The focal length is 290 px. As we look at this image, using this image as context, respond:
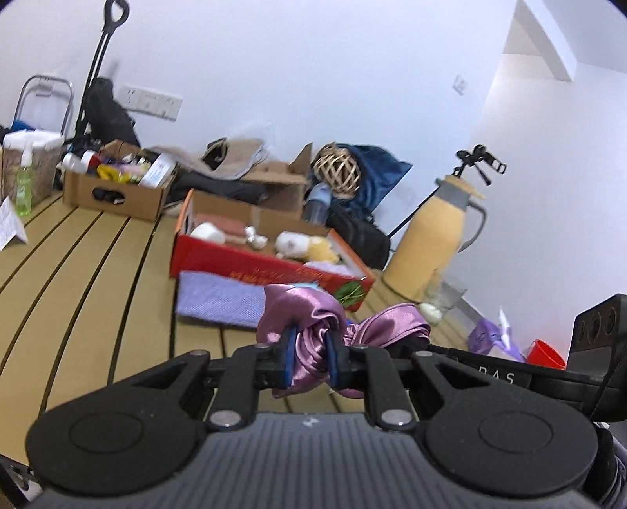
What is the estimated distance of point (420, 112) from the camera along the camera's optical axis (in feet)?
3.968

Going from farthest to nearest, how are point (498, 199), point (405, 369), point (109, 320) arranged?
point (498, 199)
point (109, 320)
point (405, 369)

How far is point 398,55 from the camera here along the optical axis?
40.76 inches

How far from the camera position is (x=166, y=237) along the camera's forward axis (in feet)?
1.573

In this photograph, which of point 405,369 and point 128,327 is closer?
point 405,369

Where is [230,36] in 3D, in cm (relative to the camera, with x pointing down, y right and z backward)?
(-84.0, -30.4, -81.9)

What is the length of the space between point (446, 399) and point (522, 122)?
2884mm

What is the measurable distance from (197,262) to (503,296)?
2.295m

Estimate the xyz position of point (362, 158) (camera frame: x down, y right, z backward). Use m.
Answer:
(-0.396, 0.191, -1.060)

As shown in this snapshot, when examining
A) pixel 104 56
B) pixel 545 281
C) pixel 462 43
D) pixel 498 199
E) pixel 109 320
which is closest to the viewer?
pixel 109 320

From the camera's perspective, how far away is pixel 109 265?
0.342m

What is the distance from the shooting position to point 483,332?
0.527m

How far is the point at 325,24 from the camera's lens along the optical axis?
889 mm

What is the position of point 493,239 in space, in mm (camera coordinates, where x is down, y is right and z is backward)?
(-182, 1500, -2077)

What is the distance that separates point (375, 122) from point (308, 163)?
1.822 feet

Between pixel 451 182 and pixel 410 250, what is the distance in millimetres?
193

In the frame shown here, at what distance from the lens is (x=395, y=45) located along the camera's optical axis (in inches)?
39.64

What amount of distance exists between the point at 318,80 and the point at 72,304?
1.129 meters

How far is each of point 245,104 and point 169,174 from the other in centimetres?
62.2

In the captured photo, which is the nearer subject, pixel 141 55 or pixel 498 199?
pixel 141 55

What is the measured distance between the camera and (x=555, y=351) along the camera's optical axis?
4.690ft

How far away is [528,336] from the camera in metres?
1.677

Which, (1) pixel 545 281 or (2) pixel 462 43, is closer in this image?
(2) pixel 462 43
